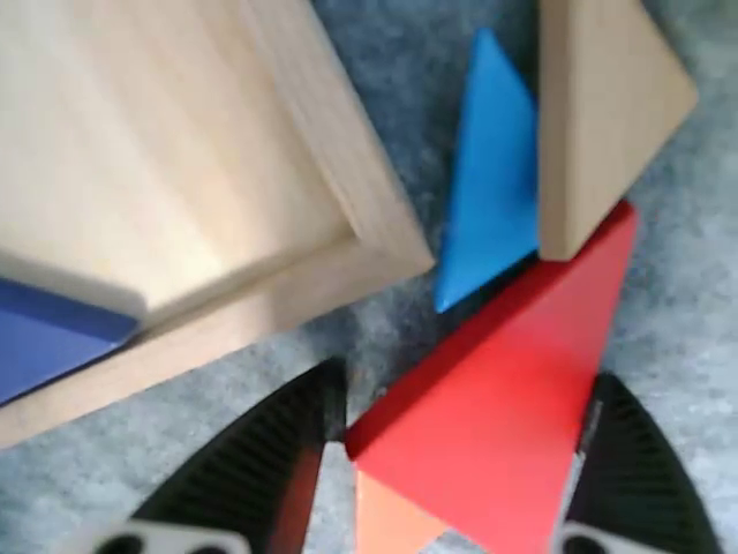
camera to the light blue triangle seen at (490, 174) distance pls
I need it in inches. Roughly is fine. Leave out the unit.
3

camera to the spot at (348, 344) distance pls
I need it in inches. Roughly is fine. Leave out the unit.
5

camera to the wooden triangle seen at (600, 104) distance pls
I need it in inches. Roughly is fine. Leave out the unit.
3

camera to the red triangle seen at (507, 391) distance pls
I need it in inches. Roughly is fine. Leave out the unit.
4

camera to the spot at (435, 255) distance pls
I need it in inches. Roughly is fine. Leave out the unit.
4

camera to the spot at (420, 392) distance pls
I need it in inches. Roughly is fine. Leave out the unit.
4

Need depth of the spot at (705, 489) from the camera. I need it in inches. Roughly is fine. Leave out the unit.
5

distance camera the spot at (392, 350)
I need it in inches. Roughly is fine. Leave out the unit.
4

